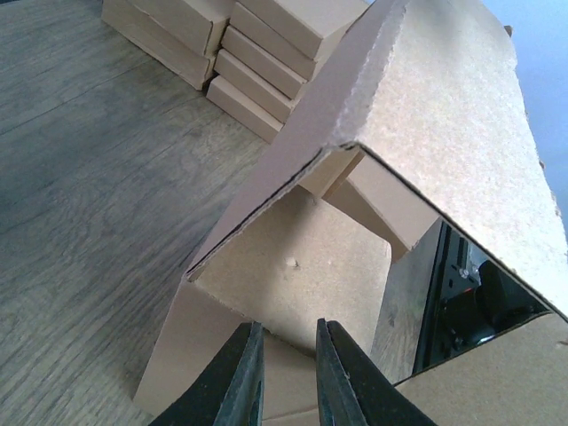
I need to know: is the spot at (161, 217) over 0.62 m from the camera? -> no
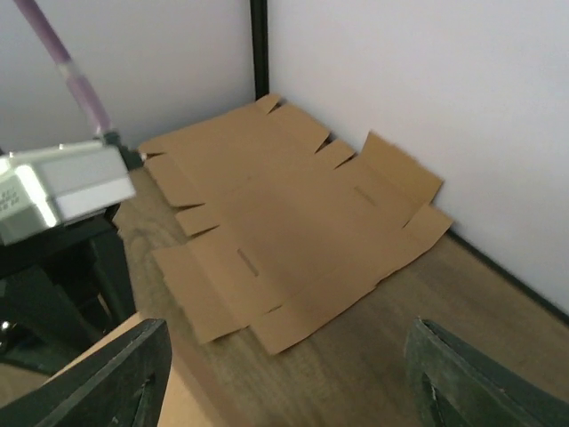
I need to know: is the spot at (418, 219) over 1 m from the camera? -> no
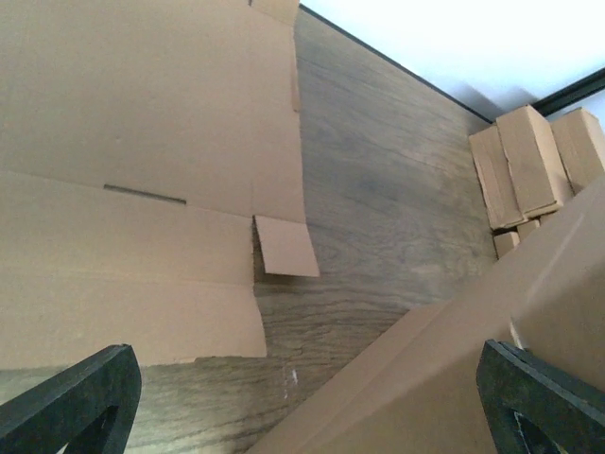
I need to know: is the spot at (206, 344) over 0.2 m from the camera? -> yes
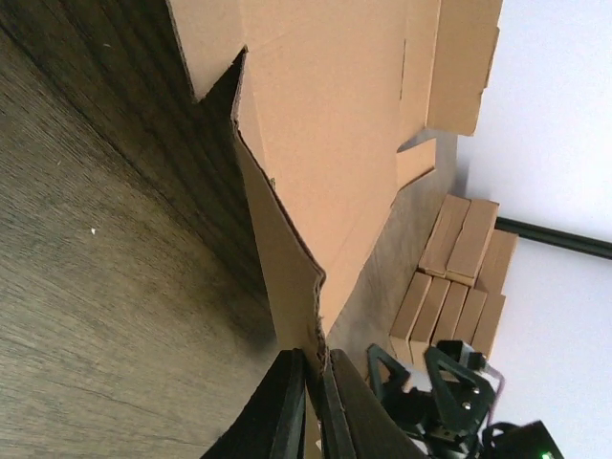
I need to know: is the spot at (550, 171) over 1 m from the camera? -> no
